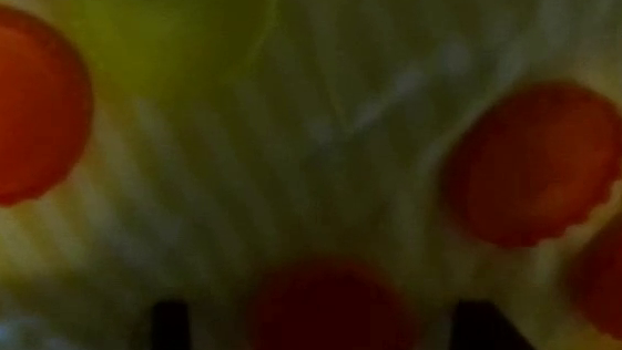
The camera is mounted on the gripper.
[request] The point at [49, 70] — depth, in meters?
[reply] 0.125
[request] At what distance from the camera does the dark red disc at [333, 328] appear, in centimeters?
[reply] 15.9
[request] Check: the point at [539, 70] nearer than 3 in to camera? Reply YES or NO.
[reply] NO
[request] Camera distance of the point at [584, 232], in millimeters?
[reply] 164
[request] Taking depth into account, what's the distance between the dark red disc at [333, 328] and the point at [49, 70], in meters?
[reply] 0.073
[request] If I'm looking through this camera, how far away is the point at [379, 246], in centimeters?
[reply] 15.5
